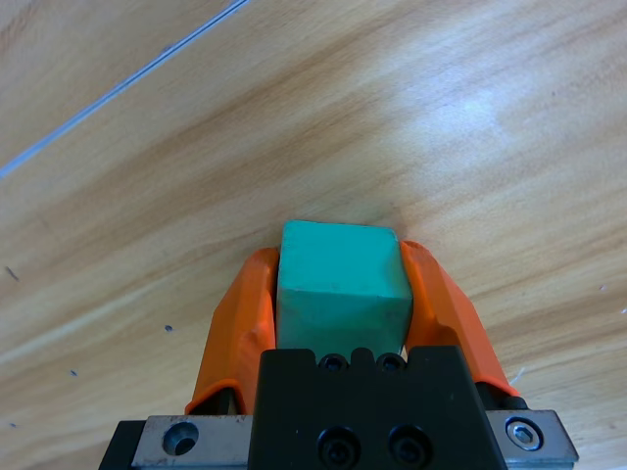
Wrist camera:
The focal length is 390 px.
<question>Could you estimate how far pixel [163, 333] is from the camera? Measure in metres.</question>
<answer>0.178 m.</answer>
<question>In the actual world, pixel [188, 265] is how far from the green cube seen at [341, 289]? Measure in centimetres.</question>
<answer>7.5 cm.</answer>
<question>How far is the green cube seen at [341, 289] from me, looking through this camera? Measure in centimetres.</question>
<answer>11.2 cm.</answer>
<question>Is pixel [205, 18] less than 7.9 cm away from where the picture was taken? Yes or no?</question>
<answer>No.</answer>
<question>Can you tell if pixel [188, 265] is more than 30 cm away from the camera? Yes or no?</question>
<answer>No.</answer>
